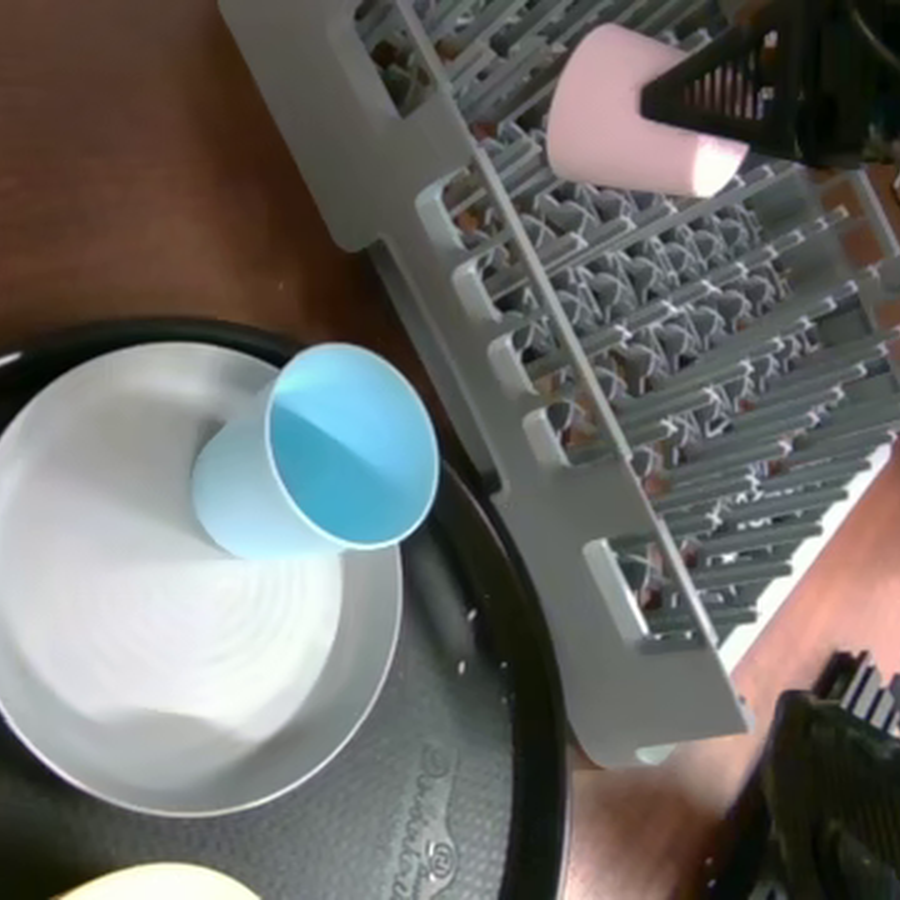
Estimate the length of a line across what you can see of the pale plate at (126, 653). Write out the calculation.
Real size ≈ 18.2 cm
Edge pixels: (38, 395), (302, 784)
Size in pixels = √((302 - 38)² + (784 - 395)²) = 470 px
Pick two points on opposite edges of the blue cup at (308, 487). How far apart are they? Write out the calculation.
Real size ≈ 10.3 cm
Edge pixels: (238, 556), (412, 387)
Size in pixels = √((412 - 238)² + (556 - 387)²) = 243 px
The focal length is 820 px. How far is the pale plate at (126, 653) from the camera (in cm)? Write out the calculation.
Distance = focal length · real size / size in pixels = 820 · 18.2 / 470 = 31.8 cm
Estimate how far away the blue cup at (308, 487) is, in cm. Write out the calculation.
Distance = focal length · real size / size in pixels = 820 · 10.3 / 243 = 34.8 cm
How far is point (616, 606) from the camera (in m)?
0.401
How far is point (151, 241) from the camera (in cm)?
37.7
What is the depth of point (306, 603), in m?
0.366
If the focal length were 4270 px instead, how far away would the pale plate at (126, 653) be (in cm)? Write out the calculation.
Distance = focal length · real size / size in pixels = 4270 · 18.2 / 470 = 165.3 cm
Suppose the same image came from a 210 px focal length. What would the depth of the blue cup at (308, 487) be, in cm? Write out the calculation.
Distance = focal length · real size / size in pixels = 210 · 10.3 / 243 = 8.9 cm
